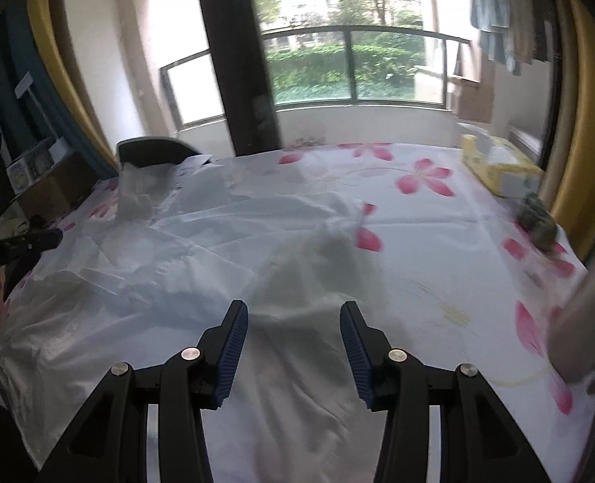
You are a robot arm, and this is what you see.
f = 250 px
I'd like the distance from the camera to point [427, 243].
Maybe 21 cm.

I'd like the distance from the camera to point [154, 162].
Maybe 41 cm.

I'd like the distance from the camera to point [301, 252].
Maybe 22 cm.

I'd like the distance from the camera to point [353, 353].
Maybe 9 cm.

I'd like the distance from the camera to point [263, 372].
Maybe 15 cm.

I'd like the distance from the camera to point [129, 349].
Maybe 18 cm.

